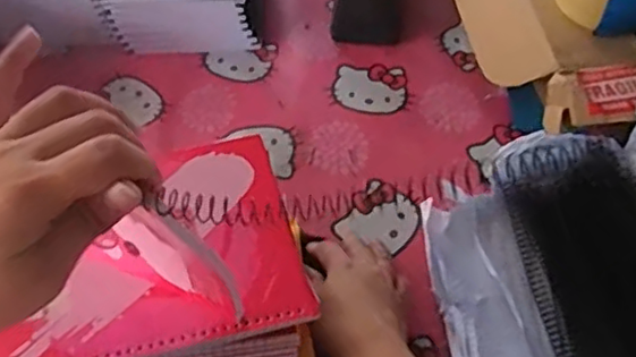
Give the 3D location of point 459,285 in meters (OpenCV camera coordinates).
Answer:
(0.121, 0.092, 0.624)

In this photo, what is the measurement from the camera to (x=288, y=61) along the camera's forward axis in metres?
0.814

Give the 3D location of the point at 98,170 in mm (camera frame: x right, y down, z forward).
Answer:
(-88, -3, 283)

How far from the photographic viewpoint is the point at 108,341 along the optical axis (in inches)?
16.33

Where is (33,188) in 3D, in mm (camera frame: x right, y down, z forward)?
(-112, 4, 275)

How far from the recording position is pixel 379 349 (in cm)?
48.8

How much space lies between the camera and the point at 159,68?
2.656ft

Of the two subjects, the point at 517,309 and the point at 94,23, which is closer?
the point at 517,309

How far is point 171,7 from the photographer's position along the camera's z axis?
2.524 feet

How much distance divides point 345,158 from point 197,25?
0.741 feet

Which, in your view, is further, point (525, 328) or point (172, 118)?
point (172, 118)

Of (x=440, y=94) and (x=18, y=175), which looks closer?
(x=18, y=175)

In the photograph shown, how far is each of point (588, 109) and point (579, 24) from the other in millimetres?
113

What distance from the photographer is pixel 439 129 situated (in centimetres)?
75.4

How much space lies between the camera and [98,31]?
0.801 meters

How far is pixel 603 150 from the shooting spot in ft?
2.177

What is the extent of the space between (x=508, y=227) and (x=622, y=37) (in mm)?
225

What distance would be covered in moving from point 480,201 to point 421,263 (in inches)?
3.26

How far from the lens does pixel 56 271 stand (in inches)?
11.56

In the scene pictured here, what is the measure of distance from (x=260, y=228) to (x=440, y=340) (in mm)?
238

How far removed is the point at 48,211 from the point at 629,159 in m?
0.542

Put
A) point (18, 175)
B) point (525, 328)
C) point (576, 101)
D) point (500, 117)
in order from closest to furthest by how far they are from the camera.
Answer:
point (18, 175) < point (525, 328) < point (576, 101) < point (500, 117)

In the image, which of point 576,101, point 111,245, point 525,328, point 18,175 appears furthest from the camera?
point 576,101
